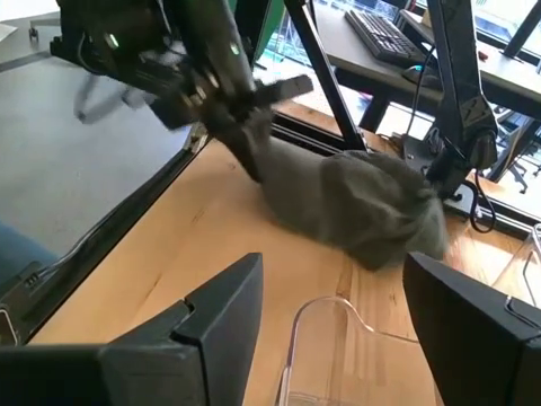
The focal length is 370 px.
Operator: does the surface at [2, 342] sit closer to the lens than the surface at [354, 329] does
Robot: Yes.
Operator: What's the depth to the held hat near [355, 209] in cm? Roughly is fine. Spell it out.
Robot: Thirty-nine centimetres.
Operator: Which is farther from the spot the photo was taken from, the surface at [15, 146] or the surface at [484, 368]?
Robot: The surface at [15, 146].
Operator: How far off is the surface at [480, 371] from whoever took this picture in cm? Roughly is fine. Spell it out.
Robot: Seven centimetres.
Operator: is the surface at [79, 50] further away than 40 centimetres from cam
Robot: Yes.
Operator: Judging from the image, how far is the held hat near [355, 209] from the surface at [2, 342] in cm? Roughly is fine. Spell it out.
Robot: Thirty-one centimetres.
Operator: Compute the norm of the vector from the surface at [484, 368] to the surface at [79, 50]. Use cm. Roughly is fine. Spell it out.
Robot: Sixty-nine centimetres.
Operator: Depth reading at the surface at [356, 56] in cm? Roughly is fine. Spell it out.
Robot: Eighty-seven centimetres.
